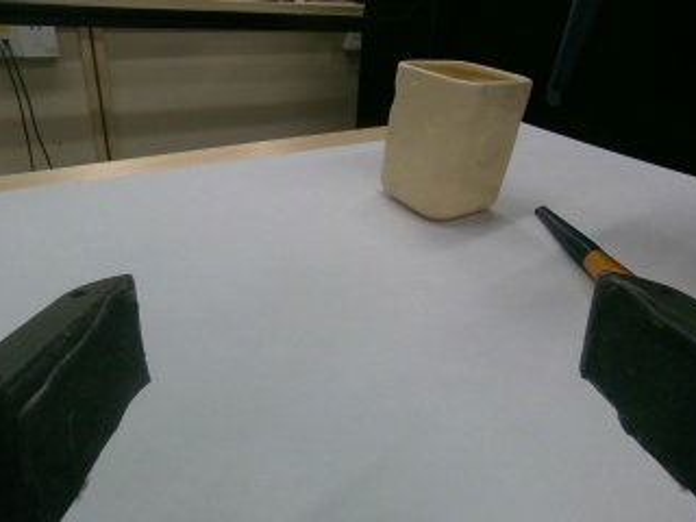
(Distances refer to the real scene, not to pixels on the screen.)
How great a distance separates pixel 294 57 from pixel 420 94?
4.788 ft

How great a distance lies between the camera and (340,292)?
0.28 m

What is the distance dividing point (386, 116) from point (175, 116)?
2.200ft

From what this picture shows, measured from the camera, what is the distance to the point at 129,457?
17.3cm

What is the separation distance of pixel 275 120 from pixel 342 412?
5.417 feet

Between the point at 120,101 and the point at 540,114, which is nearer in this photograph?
the point at 540,114

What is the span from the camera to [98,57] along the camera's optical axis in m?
1.25

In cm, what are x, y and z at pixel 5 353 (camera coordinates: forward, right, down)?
(6.2, -4.7, 1.3)

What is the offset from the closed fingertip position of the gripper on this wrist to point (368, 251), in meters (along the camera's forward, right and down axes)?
(0.216, 0.012, -0.014)

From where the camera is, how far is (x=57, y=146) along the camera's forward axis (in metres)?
1.29

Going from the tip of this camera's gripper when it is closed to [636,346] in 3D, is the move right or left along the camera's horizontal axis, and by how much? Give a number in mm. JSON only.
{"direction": "right", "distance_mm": 46}

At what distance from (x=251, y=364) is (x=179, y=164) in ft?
1.07

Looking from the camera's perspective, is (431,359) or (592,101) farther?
(592,101)

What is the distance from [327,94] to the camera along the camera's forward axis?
1.82 m

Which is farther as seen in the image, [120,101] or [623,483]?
[120,101]

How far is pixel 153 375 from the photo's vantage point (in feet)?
0.69

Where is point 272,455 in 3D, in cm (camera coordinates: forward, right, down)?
(18.4, -3.0, 7.7)

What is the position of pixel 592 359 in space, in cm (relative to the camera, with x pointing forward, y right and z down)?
(9.2, 4.6, 1.9)

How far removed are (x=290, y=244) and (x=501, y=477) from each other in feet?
0.64

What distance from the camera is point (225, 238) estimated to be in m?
0.32

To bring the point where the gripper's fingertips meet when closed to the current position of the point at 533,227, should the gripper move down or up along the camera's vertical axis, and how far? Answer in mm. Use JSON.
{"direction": "up", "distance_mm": 35}

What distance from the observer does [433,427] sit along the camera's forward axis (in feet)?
0.68

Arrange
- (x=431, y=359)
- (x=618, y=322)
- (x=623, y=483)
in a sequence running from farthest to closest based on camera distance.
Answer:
(x=431, y=359)
(x=623, y=483)
(x=618, y=322)

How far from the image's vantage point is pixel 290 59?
164.7 cm

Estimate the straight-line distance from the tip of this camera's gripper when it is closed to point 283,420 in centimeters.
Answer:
10.8

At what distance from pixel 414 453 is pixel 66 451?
0.15 meters

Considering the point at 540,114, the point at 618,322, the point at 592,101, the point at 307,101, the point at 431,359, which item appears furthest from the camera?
the point at 307,101
